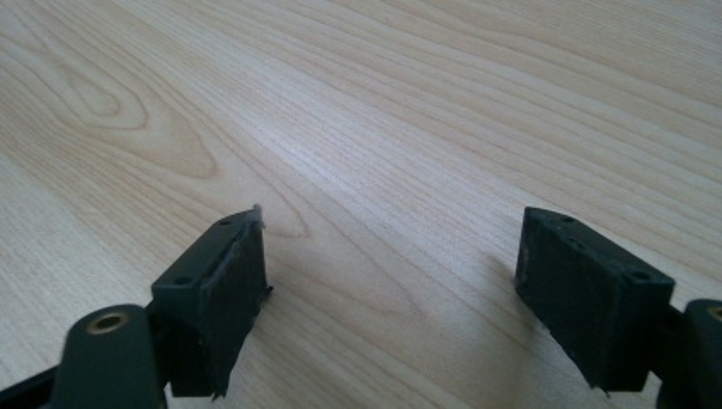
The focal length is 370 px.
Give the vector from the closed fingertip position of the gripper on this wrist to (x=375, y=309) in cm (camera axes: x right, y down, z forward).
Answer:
(-0.4, 2.6, 0.2)

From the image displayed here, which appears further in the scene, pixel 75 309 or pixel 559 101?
pixel 559 101

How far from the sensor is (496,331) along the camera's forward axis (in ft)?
0.366

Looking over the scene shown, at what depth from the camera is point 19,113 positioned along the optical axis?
0.496ft

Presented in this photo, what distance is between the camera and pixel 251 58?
6.62 inches

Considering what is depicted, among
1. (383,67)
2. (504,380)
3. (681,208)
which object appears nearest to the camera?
(504,380)

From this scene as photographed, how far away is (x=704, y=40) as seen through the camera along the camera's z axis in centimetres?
18.0

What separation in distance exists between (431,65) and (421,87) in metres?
0.016

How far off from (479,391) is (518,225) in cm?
5.6

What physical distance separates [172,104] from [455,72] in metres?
0.122

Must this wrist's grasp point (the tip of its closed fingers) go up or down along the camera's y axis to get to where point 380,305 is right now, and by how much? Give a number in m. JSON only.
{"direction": "down", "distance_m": 0.025}

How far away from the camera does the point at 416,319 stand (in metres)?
0.113

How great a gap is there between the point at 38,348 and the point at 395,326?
10.5 centimetres

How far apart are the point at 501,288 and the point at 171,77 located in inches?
6.25

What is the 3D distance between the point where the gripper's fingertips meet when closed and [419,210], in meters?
0.023

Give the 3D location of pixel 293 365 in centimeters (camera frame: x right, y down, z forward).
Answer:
(-1.9, 4.7, 10.6)

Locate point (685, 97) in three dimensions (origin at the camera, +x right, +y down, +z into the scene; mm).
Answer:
(141, -46, 160)

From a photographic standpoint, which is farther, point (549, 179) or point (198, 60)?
point (198, 60)

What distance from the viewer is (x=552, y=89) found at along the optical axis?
0.527 feet

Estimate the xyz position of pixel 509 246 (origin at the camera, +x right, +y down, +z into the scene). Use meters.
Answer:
(0.051, 0.014, 0.125)

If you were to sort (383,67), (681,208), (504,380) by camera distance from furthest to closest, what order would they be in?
(383,67)
(681,208)
(504,380)

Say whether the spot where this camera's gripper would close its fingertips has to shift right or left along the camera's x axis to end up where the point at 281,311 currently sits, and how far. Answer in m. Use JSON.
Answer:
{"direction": "left", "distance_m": 0.033}

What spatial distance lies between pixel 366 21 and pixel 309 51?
0.117ft

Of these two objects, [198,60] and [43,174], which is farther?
[198,60]

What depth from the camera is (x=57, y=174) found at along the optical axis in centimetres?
13.6

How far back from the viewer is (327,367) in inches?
4.18

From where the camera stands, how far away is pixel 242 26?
18.0 cm
